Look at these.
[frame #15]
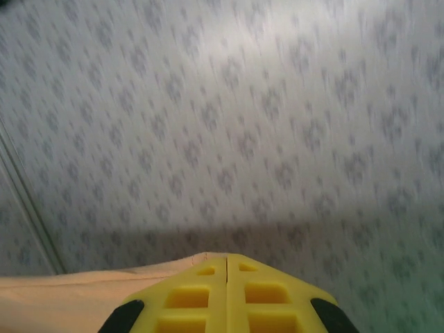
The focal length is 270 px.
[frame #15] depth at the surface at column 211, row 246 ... 604 mm.
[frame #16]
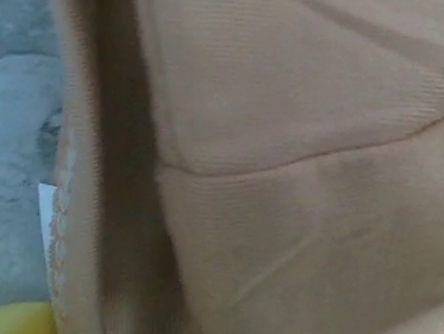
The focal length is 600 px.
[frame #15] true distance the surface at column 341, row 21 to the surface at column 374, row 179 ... 247 mm.
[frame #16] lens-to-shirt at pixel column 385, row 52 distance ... 99 mm.
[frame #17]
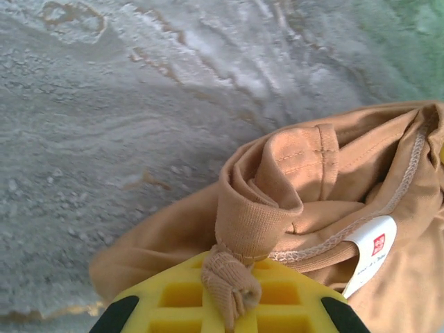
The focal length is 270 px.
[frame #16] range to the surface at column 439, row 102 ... 104 mm.
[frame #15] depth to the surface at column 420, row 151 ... 401 mm.
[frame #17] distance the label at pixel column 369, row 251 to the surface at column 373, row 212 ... 21 mm.
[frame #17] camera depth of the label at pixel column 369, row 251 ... 101 mm.
